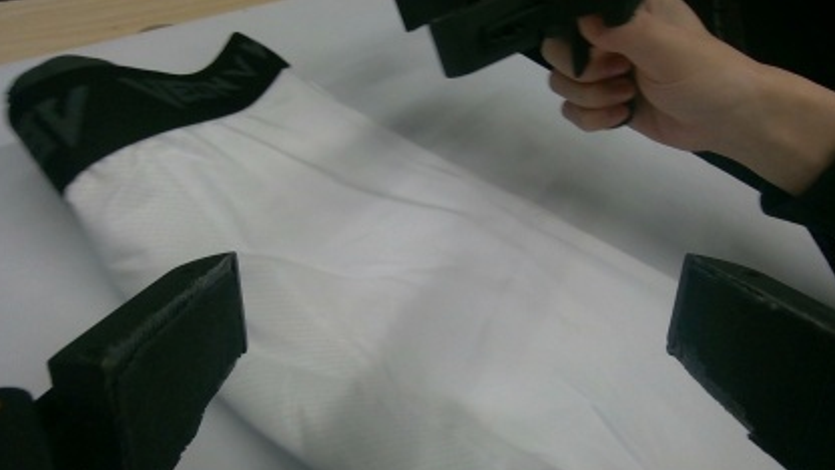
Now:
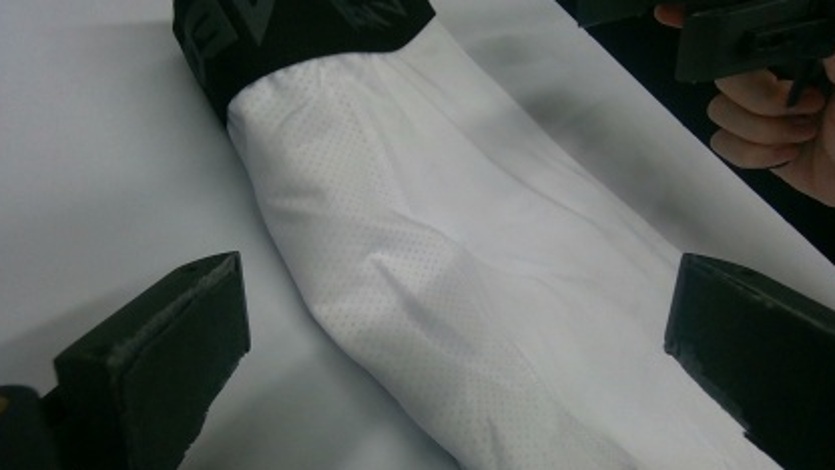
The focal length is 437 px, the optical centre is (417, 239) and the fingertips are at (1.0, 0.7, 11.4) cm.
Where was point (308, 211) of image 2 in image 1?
[139, 268]
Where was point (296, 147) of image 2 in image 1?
[117, 220]
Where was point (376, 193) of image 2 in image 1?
[206, 240]
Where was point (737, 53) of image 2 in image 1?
[482, 47]
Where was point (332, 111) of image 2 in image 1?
[152, 183]
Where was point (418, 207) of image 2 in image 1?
[257, 242]
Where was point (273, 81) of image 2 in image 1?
[93, 172]
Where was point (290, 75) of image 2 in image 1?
[104, 164]
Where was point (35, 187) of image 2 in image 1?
out of view
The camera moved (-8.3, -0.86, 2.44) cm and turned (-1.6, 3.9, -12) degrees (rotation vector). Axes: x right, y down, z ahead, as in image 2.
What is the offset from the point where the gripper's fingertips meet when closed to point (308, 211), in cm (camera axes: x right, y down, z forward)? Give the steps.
Match in image 1: (139, 268)
Lens distortion: small
With the camera's turn undone = (139, 268) rotated by (1.6, -3.9, 12) degrees = (97, 193)
Parallax in x = 97 - 308 = -211 px
Pixels from centre = 97 - 417 = -320 px
Depth = (focal length · move right - pixels from centre · move ahead) / parallax = (437 · (-8.3) - (-320) · 2.44) / (-211) = (-3627.1 - (-780.8)) / (-211) = -2846.3 / (-211) = 13.5 cm
Right of the camera = (x - centre x) · depth / focal length = (308 - 417) · 13.5 / 437 = -3.4 cm
Down from the camera = (y - centre y) · depth / focal length = (211 - 239) · 13.5 / 437 = -0.9 cm
From the fingertips = (right, down, depth) - fingertips = (-3.4, -0.9, 13.5) - (1.0, 0.7, 11.4) = (-4.4, -1.6, 2.1) cm
Would the fingertips close on that exact spot? no
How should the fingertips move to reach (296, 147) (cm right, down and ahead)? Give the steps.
Match in image 1: (117, 220)
Lens distortion: small
With the camera's turn undone = (117, 220) rotated by (1.6, -3.9, 12) degrees = (83, 138)
Parallax in x = 83 - 296 = -213 px
Pixels from centre = 83 - 417 = -334 px
Depth = (focal length · move right - pixels from centre · move ahead) / parallax = (437 · (-8.3) - (-334) · 2.44) / (-213) = (-3627.1 - (-814.96)) / (-213) = -2812.14 / (-213) = 13.2 cm
Right of the camera = (x - centre x) · depth / focal length = (296 - 417) · 13.2 / 437 = -3.7 cm
Down from the camera = (y - centre y) · depth / focal length = (147 - 239) · 13.2 / 437 = -2.8 cm
From the fingertips = (right, down, depth) - fingertips = (-3.7, -2.8, 13.2) - (1.0, 0.7, 11.4) = (-4.7, -3.5, 1.8) cm
Would the fingertips close on that exact spot? no
